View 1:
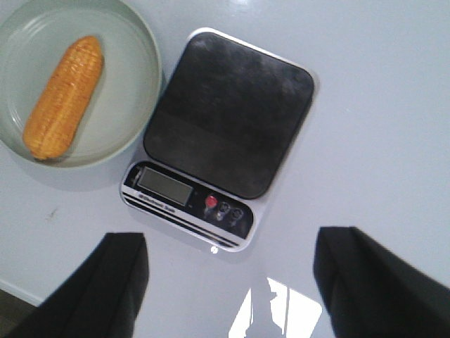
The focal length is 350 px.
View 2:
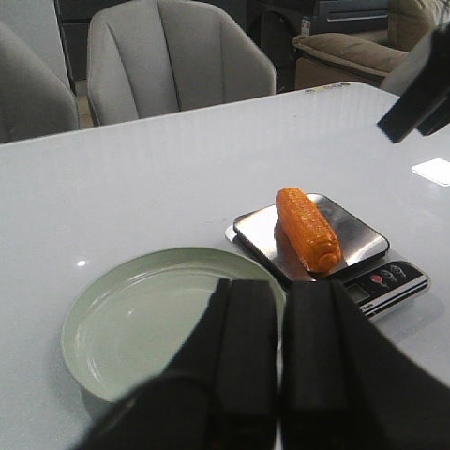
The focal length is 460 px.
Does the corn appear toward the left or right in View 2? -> right
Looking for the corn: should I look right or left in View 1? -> left
